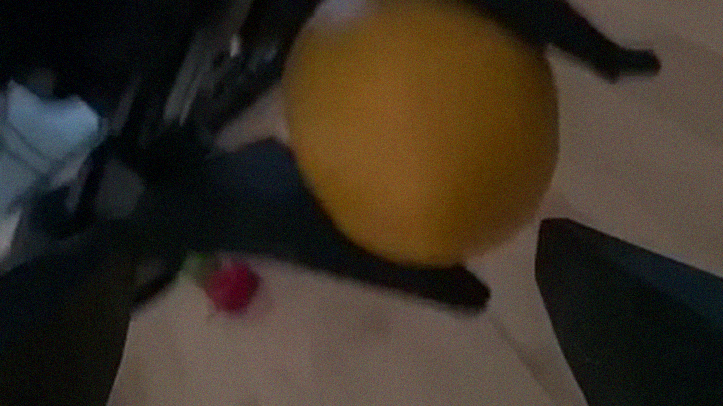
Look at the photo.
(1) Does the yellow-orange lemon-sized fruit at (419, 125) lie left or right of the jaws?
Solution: right
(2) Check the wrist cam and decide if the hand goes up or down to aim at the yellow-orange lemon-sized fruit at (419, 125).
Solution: up
